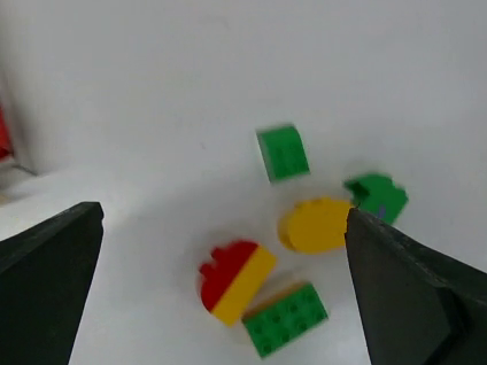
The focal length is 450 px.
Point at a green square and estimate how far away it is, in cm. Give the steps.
Pixel: (280, 145)
Edge pixels: (276, 127), (290, 177)
Size in pixels = sqrt((290 - 276)^2 + (177 - 127)^2) = 52 px
Real size: about 4.5 cm
Distance from the camera = focal length * real size / size in pixels = 450 * 4.5 / 52 = 38.9 cm
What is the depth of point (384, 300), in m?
0.108
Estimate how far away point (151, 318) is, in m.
0.358
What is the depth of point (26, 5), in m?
0.371
